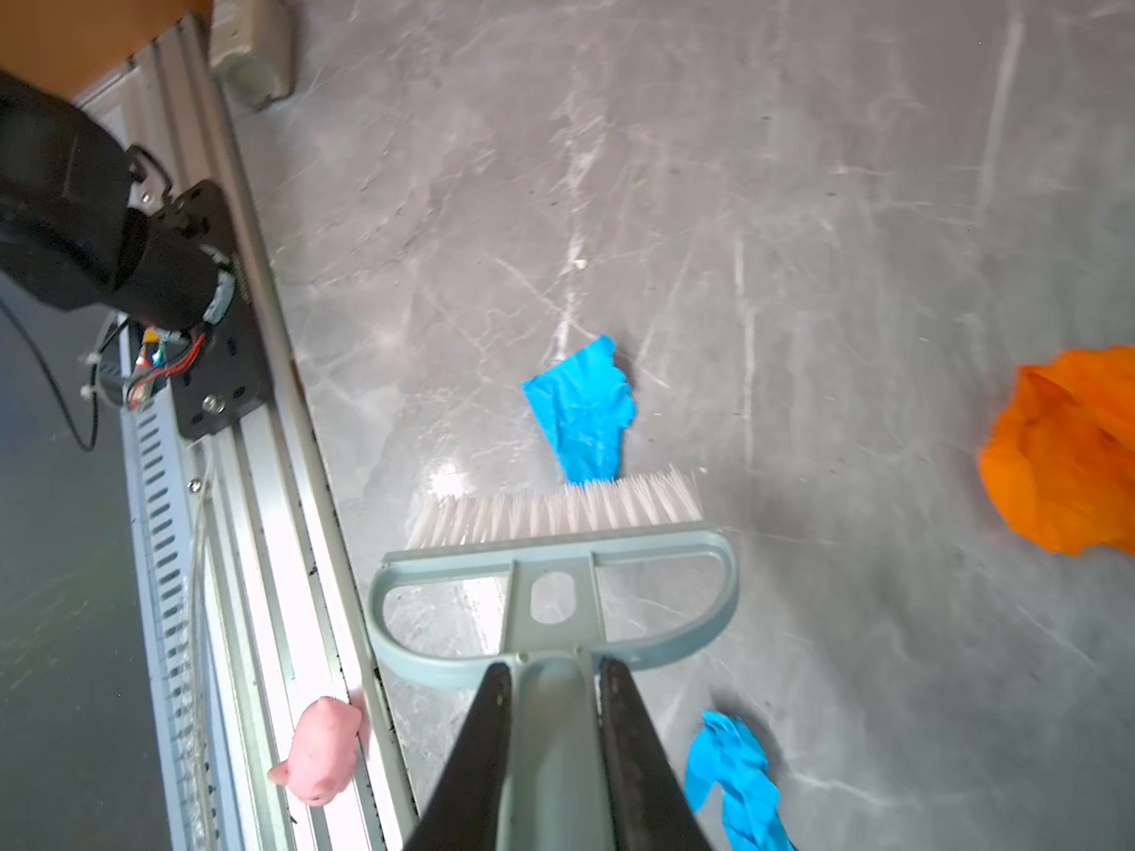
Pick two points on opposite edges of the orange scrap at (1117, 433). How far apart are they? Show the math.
True size ≈ 8.0 cm
Opposite edges: (1117, 346), (1117, 547)
Apparent size = 547 - 346 = 201 px
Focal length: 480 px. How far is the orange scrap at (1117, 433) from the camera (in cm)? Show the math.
Depth = focal length * true size / apparent size = 480 * 8.0 / 201 = 19.1 cm
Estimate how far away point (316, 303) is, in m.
0.34
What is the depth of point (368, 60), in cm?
38.9
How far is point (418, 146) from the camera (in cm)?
35.1
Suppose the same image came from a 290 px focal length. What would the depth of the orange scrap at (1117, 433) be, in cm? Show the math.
Depth = focal length * true size / apparent size = 290 * 8.0 / 201 = 11.5 cm
